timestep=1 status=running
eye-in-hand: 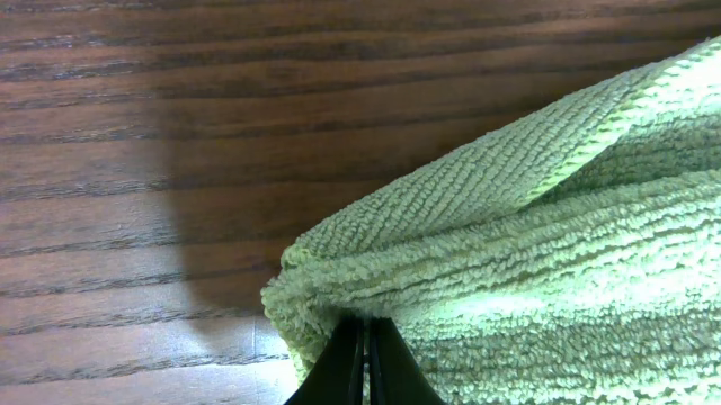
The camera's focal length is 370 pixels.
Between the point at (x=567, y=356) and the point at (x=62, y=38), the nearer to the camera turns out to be the point at (x=62, y=38).
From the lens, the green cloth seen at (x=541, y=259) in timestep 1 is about 0.081 m away.
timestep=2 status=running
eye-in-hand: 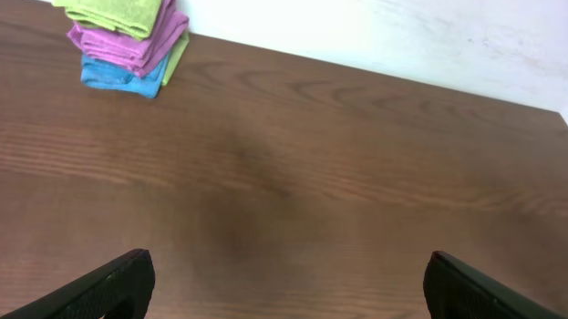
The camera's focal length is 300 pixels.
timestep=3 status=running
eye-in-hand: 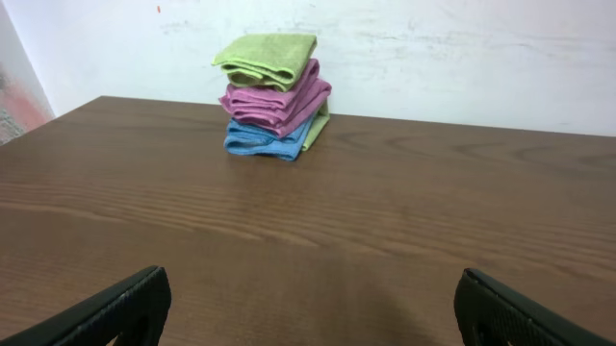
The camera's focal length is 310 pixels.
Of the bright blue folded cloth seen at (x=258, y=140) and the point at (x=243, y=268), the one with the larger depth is the bright blue folded cloth seen at (x=258, y=140).
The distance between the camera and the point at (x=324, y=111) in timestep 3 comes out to 0.582 m.
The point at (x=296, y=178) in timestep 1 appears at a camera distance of 0.080 m.
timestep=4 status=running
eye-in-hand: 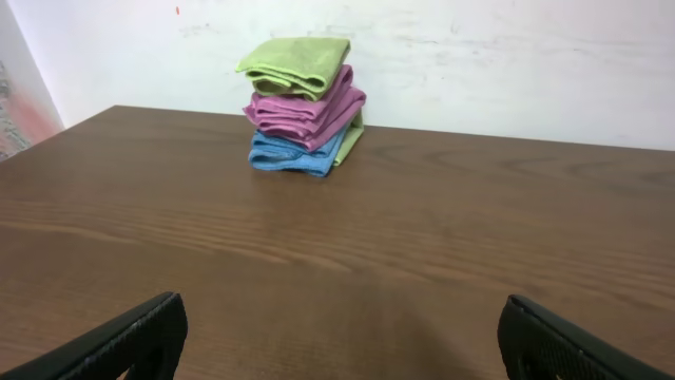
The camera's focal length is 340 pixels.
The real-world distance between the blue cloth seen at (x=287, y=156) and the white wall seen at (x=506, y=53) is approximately 0.396 m.
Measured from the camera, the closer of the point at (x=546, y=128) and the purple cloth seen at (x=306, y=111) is the purple cloth seen at (x=306, y=111).
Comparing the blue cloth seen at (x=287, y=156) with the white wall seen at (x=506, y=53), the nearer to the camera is the blue cloth.
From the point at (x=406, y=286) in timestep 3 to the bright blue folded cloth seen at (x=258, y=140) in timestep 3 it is 0.282 m.
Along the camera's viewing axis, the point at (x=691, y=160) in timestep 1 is 0.085 m out.
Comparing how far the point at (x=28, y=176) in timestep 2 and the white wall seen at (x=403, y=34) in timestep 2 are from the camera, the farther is the white wall seen at (x=403, y=34) in timestep 2.
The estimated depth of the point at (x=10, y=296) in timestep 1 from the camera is 0.078 m.
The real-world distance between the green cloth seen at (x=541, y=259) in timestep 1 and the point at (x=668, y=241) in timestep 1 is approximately 0.030 m.
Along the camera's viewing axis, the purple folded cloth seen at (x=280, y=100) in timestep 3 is 0.423 m out.
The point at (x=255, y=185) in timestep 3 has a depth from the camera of 0.412 m.
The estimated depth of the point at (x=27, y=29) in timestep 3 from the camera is 0.664 m.
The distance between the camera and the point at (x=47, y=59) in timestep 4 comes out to 0.695 m.
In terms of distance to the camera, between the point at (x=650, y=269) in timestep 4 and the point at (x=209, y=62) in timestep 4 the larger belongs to the point at (x=209, y=62) in timestep 4.
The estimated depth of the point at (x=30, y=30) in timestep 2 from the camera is 0.504 m.
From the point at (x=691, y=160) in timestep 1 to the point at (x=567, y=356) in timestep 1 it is 0.055 m.
